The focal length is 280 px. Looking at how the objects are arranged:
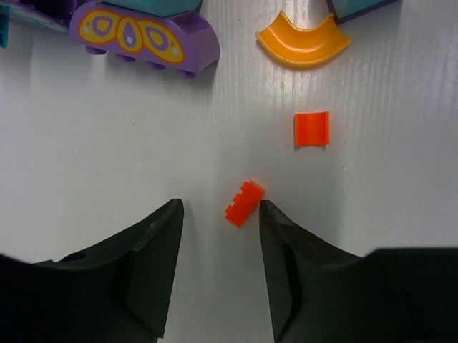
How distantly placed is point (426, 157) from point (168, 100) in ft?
0.437

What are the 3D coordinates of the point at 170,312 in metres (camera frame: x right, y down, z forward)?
(-0.037, 0.085, 0.172)

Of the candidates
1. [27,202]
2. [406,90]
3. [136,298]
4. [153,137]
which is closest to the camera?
[136,298]

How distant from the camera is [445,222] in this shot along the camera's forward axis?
0.448ft

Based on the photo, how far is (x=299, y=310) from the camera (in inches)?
2.52

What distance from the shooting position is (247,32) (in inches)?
5.48

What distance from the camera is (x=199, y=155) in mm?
153

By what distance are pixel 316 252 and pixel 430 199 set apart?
0.095m

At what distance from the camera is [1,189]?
0.591ft

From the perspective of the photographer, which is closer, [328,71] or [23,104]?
[328,71]

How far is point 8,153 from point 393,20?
0.751 ft

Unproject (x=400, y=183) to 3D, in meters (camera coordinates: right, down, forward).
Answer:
(0.084, 0.004, 0.137)

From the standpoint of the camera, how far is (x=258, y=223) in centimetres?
15.3

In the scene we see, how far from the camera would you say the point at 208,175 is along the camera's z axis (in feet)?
0.506

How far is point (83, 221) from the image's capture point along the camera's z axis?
0.173m

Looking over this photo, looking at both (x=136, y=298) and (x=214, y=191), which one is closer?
(x=136, y=298)

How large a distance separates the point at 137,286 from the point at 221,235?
0.080 meters
